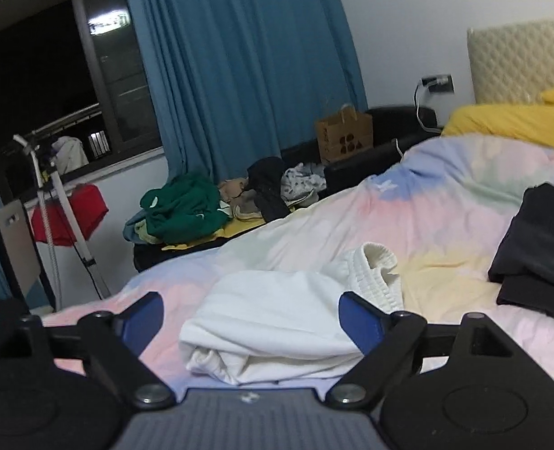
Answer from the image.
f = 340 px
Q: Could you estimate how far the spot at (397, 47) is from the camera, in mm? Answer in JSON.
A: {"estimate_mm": 1573}
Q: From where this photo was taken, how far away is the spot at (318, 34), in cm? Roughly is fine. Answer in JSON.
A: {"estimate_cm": 185}
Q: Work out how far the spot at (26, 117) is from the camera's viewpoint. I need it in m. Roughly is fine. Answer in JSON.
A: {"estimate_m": 1.68}
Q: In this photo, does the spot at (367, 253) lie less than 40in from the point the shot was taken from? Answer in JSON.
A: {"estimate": true}
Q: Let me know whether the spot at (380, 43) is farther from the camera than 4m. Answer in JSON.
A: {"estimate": false}
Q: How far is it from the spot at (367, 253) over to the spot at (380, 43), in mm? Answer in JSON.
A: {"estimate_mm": 1715}
